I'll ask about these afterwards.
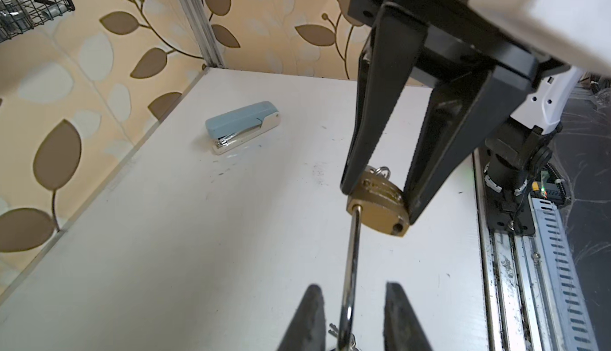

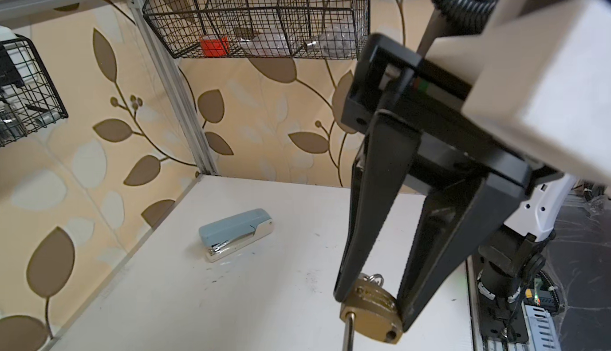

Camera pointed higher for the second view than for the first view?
yes
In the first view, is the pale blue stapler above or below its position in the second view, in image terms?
above
